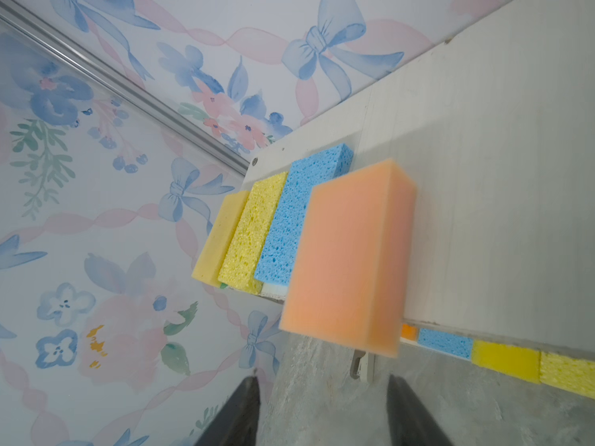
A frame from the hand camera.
<question>Where is the peach sponge at column 349, row 255 relative to my fingertips, in my own frame? Round it.</question>
<answer>To bring the fingertips to the peach sponge at column 349, row 255, the gripper must move 2cm right, 1cm up and 7cm forward.</answer>
